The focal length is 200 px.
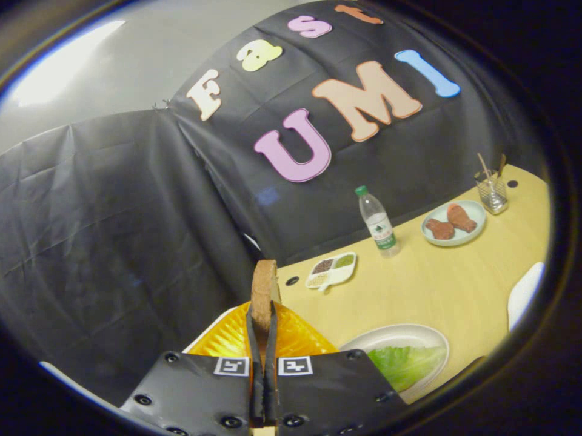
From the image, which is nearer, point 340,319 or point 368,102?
point 340,319

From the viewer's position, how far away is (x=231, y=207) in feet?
3.39

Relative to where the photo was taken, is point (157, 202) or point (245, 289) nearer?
point (157, 202)

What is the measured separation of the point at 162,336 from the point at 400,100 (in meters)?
1.44

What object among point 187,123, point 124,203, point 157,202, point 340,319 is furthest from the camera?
point 187,123

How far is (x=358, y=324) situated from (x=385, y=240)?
0.28 meters

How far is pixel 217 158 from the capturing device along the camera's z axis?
39.77 inches

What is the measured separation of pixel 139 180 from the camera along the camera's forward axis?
723 millimetres

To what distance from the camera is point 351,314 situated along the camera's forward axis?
1.300ft

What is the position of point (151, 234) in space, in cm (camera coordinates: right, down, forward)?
(-57.1, 7.5, 67.6)

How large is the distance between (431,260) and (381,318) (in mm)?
220

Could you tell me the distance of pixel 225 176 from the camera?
1013 millimetres

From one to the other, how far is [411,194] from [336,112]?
501 mm

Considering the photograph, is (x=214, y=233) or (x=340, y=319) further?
(x=214, y=233)

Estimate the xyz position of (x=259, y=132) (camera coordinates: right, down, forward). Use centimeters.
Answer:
(-14.4, -48.9, 89.2)

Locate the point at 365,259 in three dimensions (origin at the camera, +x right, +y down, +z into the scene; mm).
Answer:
(248, 151, 607)

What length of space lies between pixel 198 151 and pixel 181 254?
697 mm

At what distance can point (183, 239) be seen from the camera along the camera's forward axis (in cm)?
78.0

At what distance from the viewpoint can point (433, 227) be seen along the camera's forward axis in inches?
19.67

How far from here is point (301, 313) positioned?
0.49m

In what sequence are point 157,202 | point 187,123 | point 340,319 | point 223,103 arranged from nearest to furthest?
point 340,319
point 157,202
point 223,103
point 187,123

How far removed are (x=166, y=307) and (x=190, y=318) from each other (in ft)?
0.38

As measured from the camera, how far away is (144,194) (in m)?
0.72
